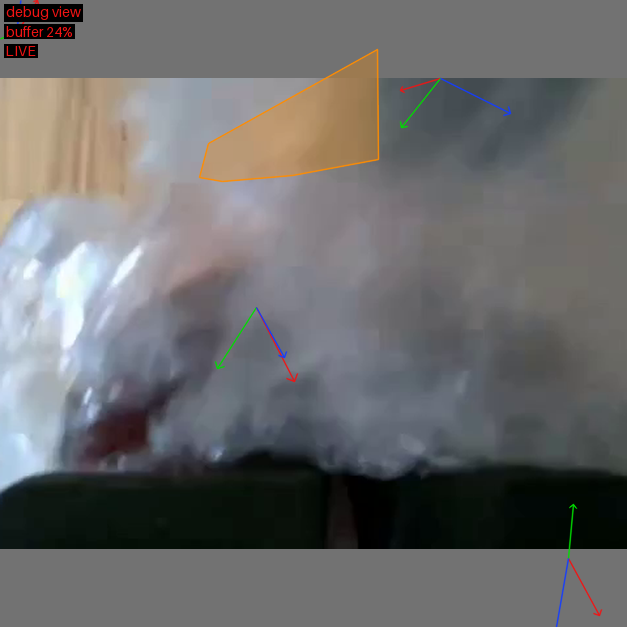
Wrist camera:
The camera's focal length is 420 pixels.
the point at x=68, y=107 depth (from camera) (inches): 6.7
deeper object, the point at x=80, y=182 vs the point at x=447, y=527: point at x=80, y=182
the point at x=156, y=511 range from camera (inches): 1.3
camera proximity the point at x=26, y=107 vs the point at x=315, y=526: point at x=315, y=526
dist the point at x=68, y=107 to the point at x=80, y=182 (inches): 1.2
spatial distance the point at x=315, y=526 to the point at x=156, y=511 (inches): 0.5
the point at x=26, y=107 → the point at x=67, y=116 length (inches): 0.8
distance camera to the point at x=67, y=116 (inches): 6.7
